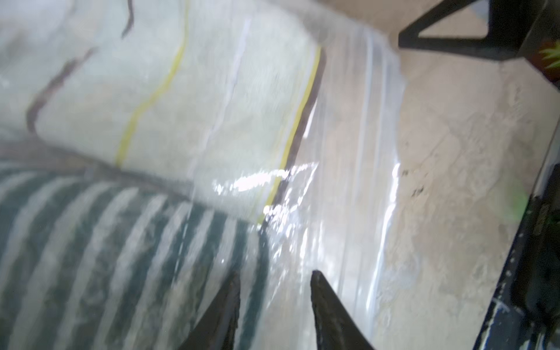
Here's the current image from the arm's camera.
**how much do i slide the jaws over and up or down so they're lined up on the vacuum bag at [358, 151]
Use meters. Format: JSON Count right and up as positive.**
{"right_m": 0.082, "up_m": 0.015}

**The vacuum bag at [358, 151]: still ahead of the fingertips after they advance 0.09 m in the direction they face? Format: JSON**
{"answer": true}

